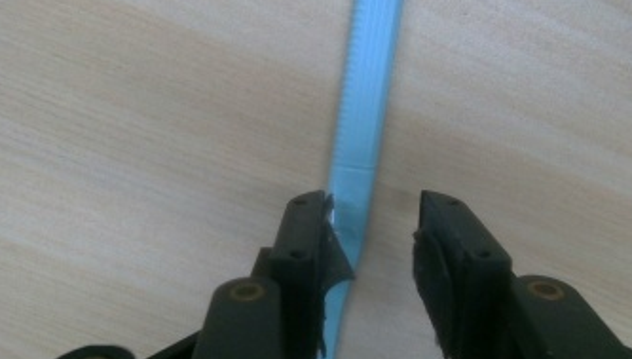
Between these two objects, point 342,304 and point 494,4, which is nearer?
point 494,4

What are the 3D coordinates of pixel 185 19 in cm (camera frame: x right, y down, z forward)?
(-3.6, -4.4, 11.6)

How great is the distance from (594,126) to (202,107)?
0.369ft

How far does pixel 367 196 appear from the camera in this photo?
4.74 inches

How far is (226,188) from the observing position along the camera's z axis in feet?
0.416

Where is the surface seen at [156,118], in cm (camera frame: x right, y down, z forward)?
(-4.6, -1.8, 12.3)

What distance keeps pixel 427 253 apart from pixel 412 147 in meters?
0.039

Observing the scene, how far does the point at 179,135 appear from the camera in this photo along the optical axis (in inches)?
4.88

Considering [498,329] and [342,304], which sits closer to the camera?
[498,329]

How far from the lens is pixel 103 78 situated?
0.121 metres

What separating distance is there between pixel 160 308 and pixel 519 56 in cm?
13.5

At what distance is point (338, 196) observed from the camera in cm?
12.2

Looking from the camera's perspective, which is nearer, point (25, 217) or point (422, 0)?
point (422, 0)

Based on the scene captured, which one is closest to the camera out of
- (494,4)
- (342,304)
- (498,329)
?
(498,329)

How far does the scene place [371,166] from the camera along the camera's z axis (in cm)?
11.9

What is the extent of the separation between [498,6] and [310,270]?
0.087m

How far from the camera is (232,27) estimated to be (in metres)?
0.115

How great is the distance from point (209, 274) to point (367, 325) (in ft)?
0.179

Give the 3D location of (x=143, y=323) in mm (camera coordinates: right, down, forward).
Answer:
(-59, 49, 141)

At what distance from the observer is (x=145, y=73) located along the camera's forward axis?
12.0 cm

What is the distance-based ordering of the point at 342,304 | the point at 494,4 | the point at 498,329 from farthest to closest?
the point at 342,304 → the point at 494,4 → the point at 498,329

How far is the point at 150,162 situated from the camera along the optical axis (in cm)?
12.7

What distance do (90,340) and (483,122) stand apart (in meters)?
0.148
